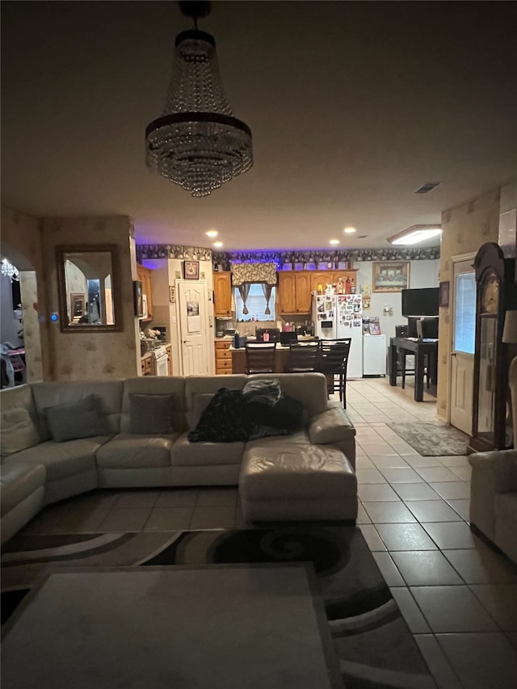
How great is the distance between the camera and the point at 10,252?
187 inches

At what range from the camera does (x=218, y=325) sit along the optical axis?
8.89 m

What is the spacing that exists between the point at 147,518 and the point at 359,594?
1558 mm

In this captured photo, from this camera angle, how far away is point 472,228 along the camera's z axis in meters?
4.65

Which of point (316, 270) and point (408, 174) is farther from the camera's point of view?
point (316, 270)

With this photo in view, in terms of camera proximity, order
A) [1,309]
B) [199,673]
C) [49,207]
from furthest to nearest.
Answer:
[1,309]
[49,207]
[199,673]

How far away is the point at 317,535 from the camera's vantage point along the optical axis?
2768mm

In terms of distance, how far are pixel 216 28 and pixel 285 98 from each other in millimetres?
663

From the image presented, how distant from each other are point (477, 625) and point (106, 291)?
476 cm

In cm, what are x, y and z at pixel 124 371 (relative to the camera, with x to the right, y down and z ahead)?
(-166, 34, 534)

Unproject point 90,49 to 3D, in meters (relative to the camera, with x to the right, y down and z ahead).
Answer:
(-0.73, -1.27, 1.86)

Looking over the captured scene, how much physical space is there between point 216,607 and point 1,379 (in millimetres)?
6547

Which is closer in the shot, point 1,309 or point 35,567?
point 35,567

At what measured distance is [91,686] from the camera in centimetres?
167

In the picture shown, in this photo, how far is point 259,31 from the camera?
1743 millimetres

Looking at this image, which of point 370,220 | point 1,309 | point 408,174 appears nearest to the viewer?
point 408,174

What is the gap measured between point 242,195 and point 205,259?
12.6 feet

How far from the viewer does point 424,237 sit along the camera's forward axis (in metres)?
6.83

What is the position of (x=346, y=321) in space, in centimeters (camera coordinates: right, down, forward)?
(166, -44, 809)

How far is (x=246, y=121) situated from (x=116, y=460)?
262 cm

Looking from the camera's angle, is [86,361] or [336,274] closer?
[86,361]

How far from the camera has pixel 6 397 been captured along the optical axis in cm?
347

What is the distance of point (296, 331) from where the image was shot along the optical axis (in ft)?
28.3
